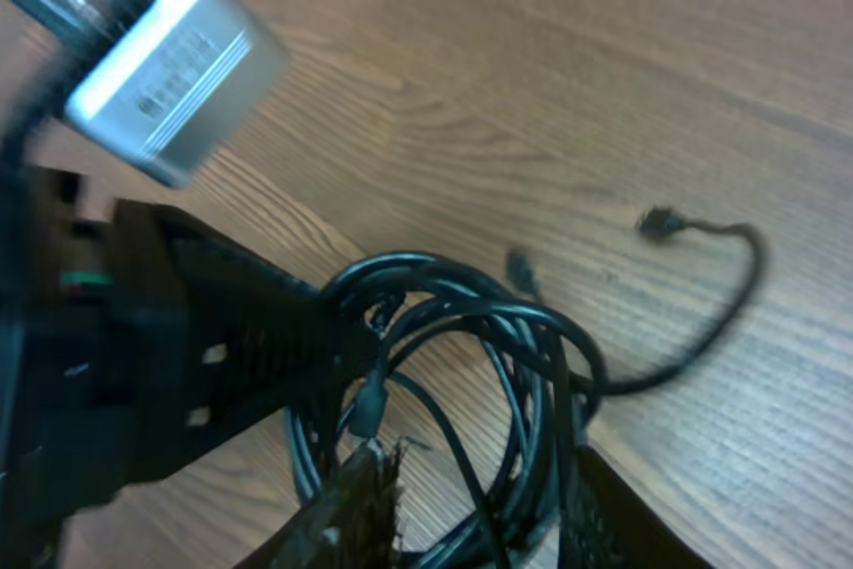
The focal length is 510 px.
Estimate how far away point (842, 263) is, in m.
0.272
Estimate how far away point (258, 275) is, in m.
0.157
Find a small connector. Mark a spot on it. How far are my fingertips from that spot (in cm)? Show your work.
Where the fingertips would meet: pixel (487, 469), depth ≈ 9.5 cm
Small connector: pixel (662, 222), depth ≈ 30.5 cm
Ahead = object depth - fingertip depth = 30.5 - 9.5 = 21.0 cm
Right of the fingertips ≈ 10.4 cm
Down from the fingertips ≈ -7.0 cm
Straight-line distance = √(ahead² + right² + down²) = √(21.0² + 10.4² + (-7.0)²) = 24.5 cm
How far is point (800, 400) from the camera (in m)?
0.261
